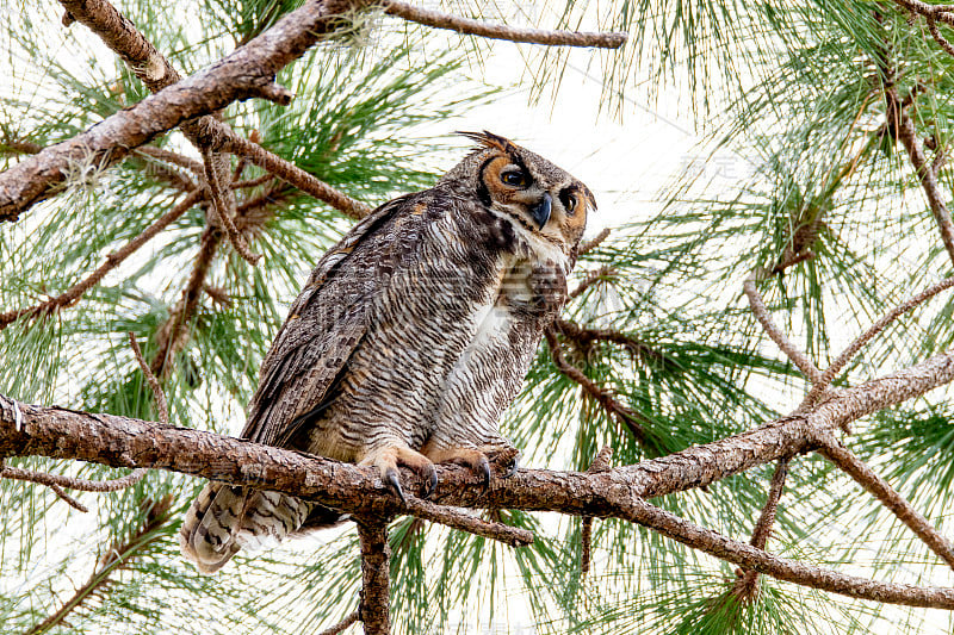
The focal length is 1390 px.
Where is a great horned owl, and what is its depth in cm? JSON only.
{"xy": [408, 340], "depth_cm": 118.3}
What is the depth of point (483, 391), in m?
1.23
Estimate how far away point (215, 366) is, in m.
1.44
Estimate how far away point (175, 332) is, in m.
1.41
